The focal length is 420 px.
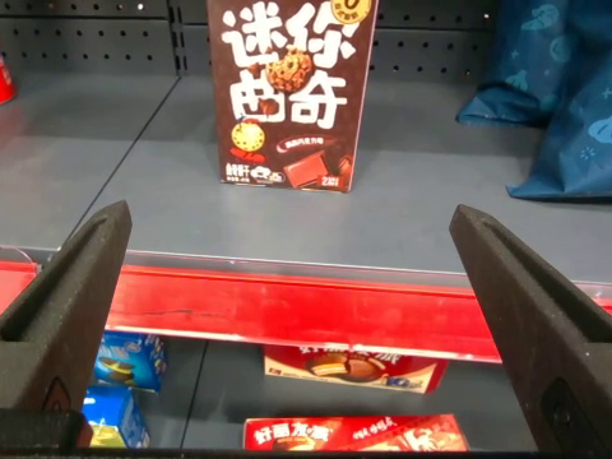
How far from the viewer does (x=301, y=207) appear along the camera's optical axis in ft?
0.942

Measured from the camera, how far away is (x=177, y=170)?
1.025 feet

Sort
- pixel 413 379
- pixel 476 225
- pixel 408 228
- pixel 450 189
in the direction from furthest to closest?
pixel 413 379, pixel 450 189, pixel 408 228, pixel 476 225

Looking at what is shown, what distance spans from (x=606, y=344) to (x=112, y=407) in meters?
0.486

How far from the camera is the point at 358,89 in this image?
0.256 metres

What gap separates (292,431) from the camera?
485 millimetres

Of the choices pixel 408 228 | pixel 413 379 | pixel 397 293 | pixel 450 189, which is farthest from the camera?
pixel 413 379

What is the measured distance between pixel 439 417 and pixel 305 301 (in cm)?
37.6

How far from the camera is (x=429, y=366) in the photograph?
629 millimetres

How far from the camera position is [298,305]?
237mm

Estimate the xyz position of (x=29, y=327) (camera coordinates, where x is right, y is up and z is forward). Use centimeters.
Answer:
(-5.3, -1.9, 7.6)

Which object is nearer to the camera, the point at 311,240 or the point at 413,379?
the point at 311,240

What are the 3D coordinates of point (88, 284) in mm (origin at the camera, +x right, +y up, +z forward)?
(-49, -13, 90)

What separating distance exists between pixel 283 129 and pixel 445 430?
420 mm

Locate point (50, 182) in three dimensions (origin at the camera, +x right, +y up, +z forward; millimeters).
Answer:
(-187, 34, 290)

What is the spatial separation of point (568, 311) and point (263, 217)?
203mm

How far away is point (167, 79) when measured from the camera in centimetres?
45.0

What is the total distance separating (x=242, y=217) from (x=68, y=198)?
12.5 cm

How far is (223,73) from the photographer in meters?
0.247

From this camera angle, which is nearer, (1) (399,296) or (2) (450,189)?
(1) (399,296)

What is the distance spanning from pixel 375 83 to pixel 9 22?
40.3cm

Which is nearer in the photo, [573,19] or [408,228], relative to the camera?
[408,228]

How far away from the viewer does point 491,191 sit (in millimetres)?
316
